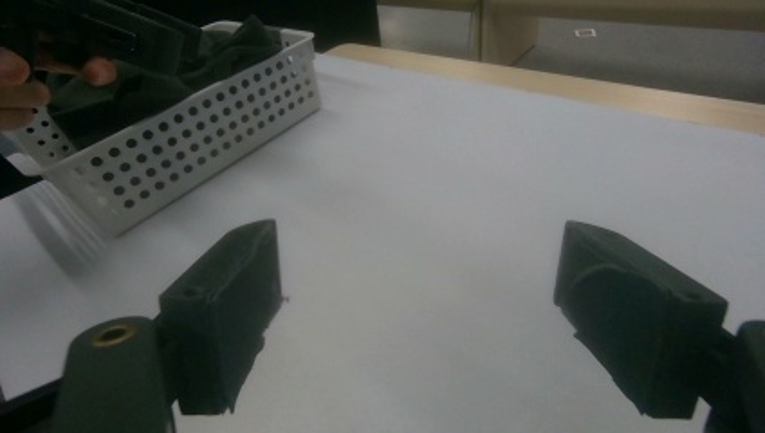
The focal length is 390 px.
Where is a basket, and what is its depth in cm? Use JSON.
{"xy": [123, 177], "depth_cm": 33.4}
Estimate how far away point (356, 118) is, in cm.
44.9
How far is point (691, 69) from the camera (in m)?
1.687
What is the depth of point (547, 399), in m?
0.205
